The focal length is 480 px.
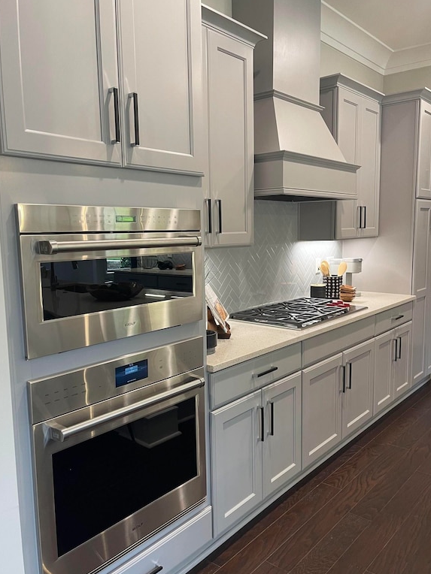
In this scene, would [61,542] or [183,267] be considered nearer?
[61,542]

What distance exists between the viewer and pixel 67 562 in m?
1.59

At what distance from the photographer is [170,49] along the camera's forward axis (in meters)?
1.79

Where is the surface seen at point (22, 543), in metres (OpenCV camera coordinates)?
(-0.58, 0.76, 1.45)

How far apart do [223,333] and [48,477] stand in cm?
124

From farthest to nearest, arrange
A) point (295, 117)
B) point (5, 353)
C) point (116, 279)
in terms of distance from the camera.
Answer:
point (295, 117)
point (116, 279)
point (5, 353)

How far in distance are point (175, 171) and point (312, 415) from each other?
5.44 ft

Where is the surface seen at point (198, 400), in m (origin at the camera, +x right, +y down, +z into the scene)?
(-0.07, 0.47, 2.01)

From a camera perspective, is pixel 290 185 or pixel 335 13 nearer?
pixel 290 185

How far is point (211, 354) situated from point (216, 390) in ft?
0.64

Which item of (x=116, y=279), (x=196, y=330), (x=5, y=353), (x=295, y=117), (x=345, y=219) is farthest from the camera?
(x=345, y=219)

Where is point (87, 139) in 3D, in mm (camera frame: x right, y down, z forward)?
(-405, -469, 1540)

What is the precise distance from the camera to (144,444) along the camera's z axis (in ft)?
5.91

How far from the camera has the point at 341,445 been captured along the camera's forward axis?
3160mm

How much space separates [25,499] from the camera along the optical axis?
1464 millimetres

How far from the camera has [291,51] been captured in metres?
2.97

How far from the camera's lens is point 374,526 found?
2445 mm

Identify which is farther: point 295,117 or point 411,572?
point 295,117

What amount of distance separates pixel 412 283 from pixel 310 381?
5.87 ft

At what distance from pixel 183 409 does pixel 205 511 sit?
0.52 m

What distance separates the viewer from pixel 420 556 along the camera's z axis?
7.26ft

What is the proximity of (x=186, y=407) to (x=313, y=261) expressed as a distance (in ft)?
7.60

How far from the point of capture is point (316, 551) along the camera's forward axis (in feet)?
7.44
